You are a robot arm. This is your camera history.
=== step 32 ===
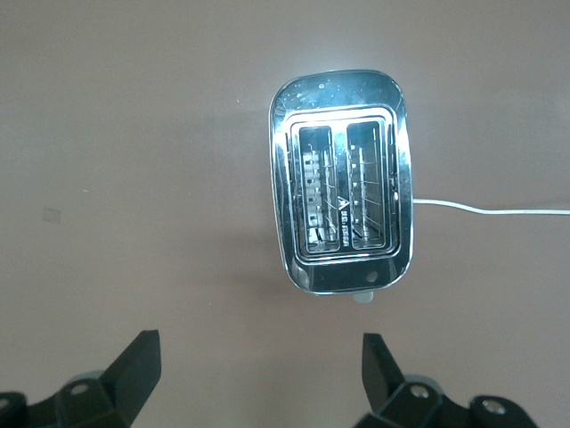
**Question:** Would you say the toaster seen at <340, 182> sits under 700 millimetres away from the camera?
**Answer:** Yes.

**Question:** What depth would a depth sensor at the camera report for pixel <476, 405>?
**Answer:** 98 millimetres.

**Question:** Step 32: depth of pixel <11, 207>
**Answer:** 570 millimetres.

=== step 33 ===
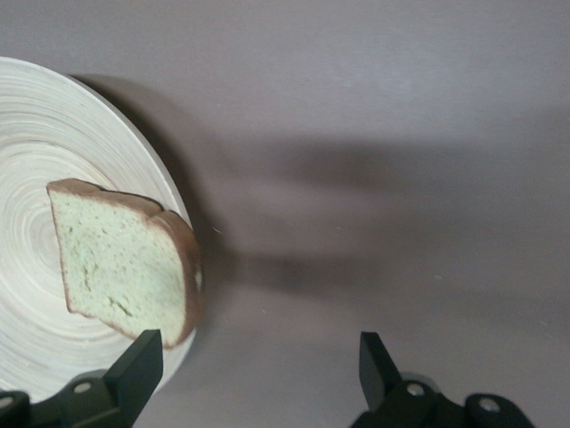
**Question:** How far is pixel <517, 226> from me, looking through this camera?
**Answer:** 230 millimetres.

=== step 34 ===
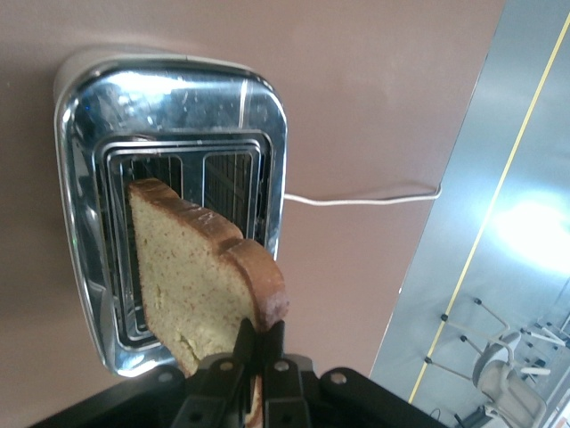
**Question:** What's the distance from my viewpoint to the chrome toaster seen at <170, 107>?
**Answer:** 211 millimetres.

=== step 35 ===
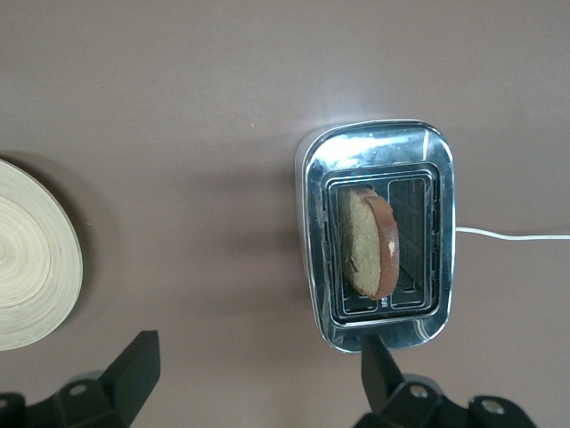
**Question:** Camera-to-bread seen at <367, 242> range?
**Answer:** 327 millimetres.

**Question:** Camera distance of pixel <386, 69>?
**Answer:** 488 millimetres.

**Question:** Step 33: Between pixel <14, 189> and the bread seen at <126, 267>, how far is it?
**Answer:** 137 millimetres.

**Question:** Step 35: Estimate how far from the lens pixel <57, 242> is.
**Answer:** 511 millimetres.

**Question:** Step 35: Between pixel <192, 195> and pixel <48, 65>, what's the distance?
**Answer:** 264 millimetres.

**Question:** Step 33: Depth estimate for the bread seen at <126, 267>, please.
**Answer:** 256 millimetres.

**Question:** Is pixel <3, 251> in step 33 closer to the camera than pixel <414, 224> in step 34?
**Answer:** Yes.

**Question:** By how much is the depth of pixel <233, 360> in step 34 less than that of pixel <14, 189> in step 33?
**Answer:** 174 millimetres.

